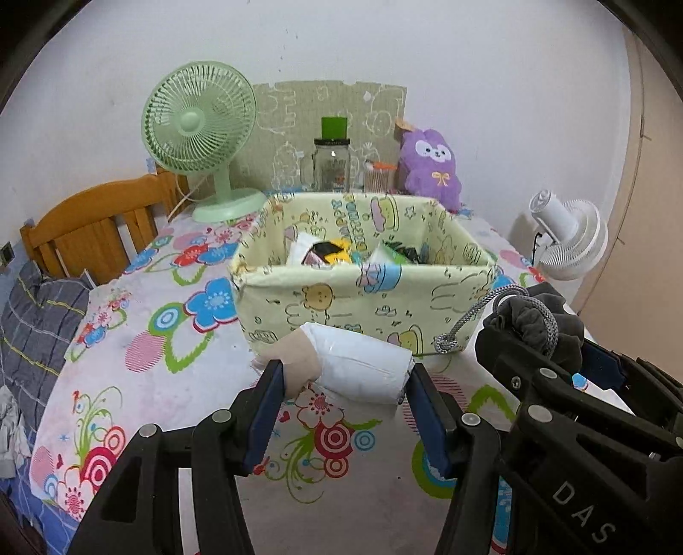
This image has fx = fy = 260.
The camera depth at the printed cardboard panel located at 299,110 is 49 cm.
From the printed cardboard panel located at 299,110 to the white roll located at 363,367 it is 62 cm.
The camera depth at the spot at 186,382 is 20 cm.
From the look of it, the white roll located at 363,367 is 11 cm from the camera.
From the look of it, the box located at 363,295 is 17 cm from the camera.
Between the spot at 183,144 and the spot at 420,114, the more distant from the lens is the spot at 420,114.
From the lens, the spot at 515,113 is about 49 cm away.
